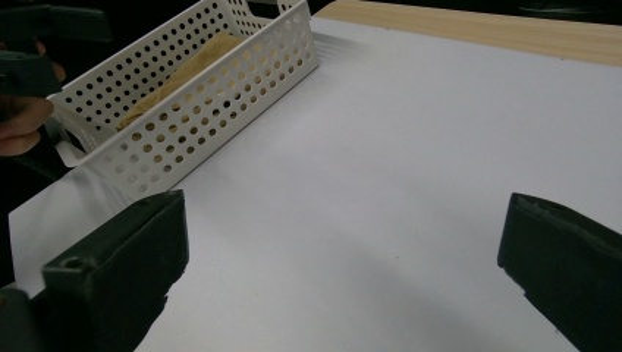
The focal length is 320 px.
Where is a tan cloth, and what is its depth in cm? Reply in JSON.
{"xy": [223, 41], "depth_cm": 47.1}
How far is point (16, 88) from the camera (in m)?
0.188
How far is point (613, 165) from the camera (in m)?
0.212
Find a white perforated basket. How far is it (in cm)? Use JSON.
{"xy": [143, 157], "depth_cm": 30.4}
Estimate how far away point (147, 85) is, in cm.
45.6
